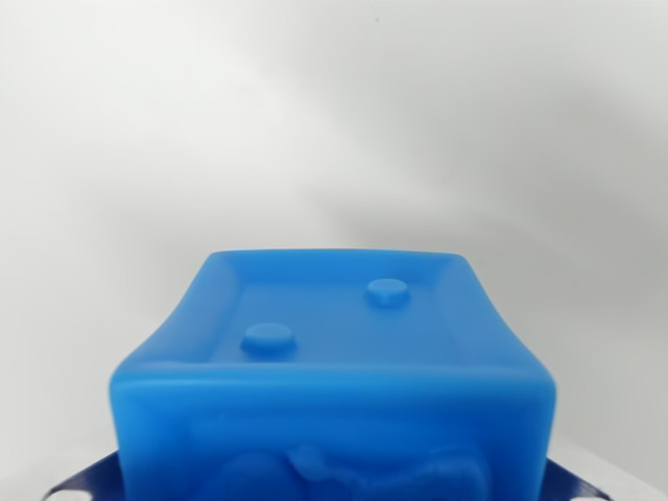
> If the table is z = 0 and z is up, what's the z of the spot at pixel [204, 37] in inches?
0.0
